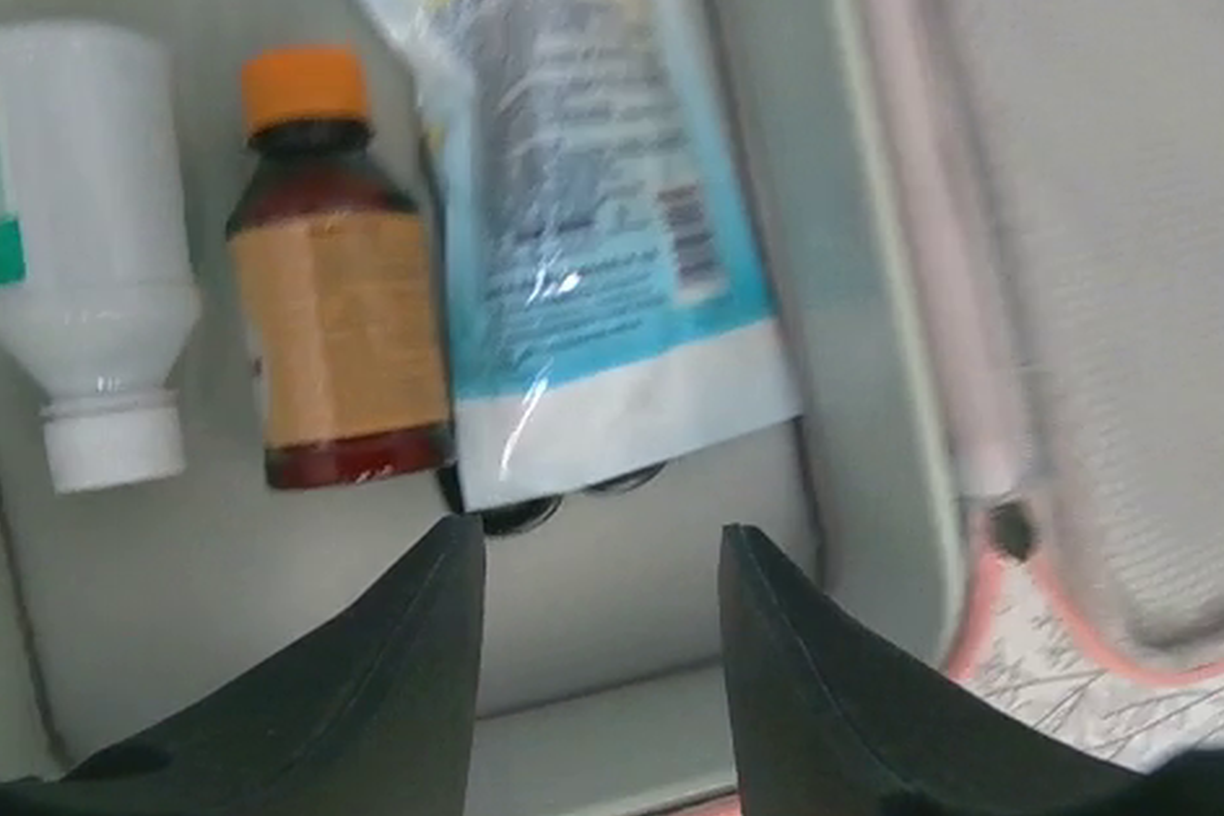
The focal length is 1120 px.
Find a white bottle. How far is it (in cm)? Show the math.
Pixel: (68, 76)
Edges: (57, 21), (116, 485)
Size in the image = sqrt((116 - 57)**2 + (485 - 21)**2) = 468 px
Real size ~ 10.0 cm
Distance from the camera = focal length * real size / size in the image = 1120 * 10.0 / 468 = 23.9 cm
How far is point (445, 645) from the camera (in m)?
0.109
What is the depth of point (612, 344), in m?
0.274
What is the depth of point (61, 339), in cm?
23.8
